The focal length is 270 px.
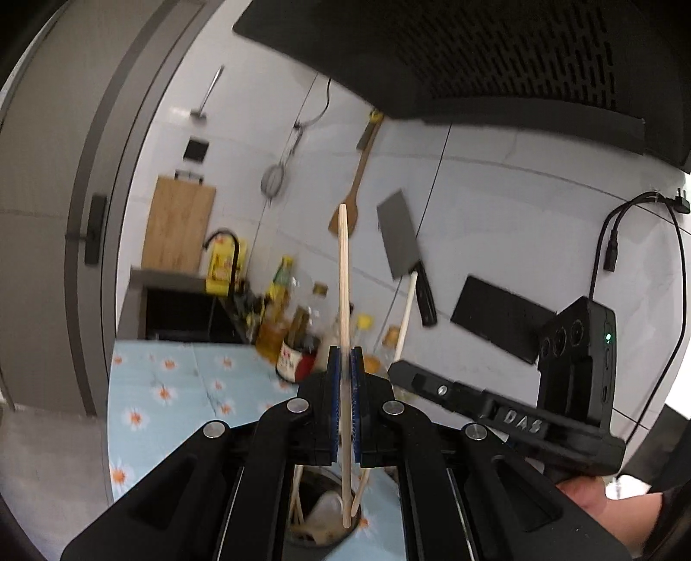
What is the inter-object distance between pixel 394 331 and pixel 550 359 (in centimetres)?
33.7

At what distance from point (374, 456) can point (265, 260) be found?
3.339 ft

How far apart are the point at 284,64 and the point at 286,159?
18.97 inches

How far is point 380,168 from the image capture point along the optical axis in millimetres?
610

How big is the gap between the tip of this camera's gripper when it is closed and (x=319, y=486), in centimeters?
20.9

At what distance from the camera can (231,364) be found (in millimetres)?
619

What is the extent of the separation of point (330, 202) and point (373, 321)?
377mm

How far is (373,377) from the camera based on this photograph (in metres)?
0.098

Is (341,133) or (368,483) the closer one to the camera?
(368,483)

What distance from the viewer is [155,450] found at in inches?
11.28

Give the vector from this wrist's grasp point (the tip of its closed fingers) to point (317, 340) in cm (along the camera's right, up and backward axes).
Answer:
(-7.0, -8.8, -49.1)

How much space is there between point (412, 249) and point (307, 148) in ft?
2.138

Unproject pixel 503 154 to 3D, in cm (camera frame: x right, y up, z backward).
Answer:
(28.7, 24.6, -38.3)

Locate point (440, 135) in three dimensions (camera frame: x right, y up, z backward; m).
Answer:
(0.203, 0.335, -0.487)

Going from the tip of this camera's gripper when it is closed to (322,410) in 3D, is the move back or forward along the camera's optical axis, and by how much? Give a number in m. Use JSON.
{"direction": "back", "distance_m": 0.051}

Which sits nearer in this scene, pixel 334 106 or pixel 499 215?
pixel 499 215

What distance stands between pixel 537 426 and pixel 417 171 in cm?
54.5

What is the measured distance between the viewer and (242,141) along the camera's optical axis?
912 mm

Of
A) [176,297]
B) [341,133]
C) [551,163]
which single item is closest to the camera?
[551,163]

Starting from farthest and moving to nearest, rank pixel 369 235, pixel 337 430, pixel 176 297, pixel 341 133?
pixel 176 297, pixel 341 133, pixel 369 235, pixel 337 430

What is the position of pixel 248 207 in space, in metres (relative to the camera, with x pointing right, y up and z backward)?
(-0.422, 0.347, -1.049)

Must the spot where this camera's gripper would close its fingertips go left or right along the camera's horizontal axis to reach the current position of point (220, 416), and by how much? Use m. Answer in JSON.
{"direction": "left", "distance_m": 0.248}

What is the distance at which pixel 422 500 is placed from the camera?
44 millimetres

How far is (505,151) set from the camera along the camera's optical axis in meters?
0.381

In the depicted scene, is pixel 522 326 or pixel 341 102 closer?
pixel 522 326

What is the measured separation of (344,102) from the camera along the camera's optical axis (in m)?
0.768

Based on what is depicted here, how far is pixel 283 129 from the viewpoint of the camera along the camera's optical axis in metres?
0.991
